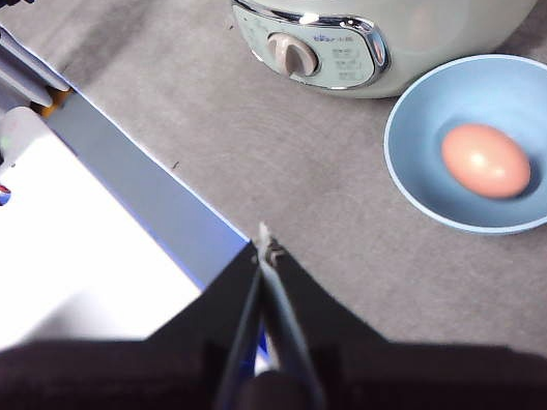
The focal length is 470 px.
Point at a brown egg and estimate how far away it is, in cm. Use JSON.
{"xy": [485, 160], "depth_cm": 30.1}
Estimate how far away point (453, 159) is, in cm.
31.5
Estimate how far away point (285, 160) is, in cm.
39.6
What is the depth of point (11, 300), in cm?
43.0
